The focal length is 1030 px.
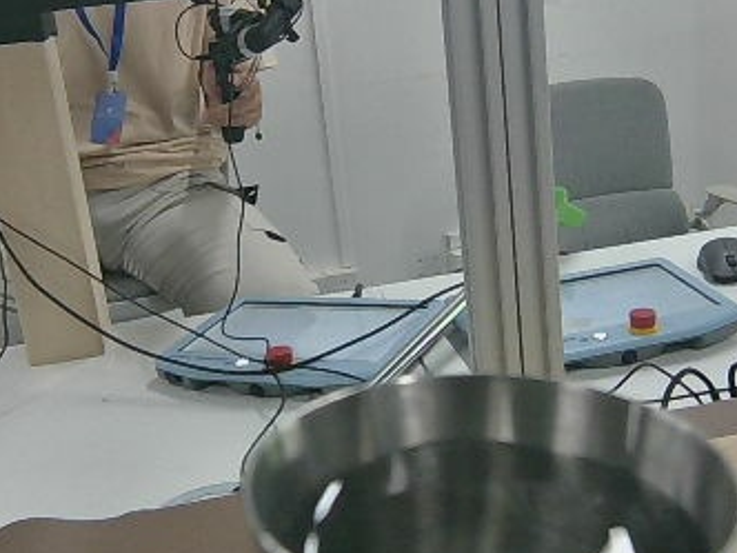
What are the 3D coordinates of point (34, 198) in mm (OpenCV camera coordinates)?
(-401, -94, 1246)

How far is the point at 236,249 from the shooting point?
1550 millimetres

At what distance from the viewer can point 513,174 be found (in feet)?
2.215

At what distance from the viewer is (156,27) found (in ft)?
5.526

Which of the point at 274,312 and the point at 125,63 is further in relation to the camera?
the point at 125,63

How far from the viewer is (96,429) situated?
1107 mm

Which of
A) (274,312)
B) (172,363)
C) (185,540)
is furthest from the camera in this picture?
(274,312)

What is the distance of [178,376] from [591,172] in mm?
1249

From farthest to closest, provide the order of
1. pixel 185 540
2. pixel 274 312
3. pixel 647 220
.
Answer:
pixel 647 220 → pixel 274 312 → pixel 185 540

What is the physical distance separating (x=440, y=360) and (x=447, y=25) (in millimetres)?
578

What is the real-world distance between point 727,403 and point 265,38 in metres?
0.759

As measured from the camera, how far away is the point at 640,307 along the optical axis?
3.872 ft

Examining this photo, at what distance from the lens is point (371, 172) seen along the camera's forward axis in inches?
106.14

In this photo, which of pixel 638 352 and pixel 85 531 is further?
pixel 638 352

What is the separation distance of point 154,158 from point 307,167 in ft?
3.293

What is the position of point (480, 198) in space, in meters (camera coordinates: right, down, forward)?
(0.074, -0.051, 0.677)

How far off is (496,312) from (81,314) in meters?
0.738

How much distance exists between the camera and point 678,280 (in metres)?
1.247

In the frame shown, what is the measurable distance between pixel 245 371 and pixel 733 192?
1.401m

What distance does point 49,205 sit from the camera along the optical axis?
1252 millimetres

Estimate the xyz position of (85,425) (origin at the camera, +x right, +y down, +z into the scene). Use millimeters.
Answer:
(-304, 159, 1123)

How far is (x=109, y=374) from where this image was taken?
1250 millimetres

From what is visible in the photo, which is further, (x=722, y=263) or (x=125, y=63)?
(x=125, y=63)
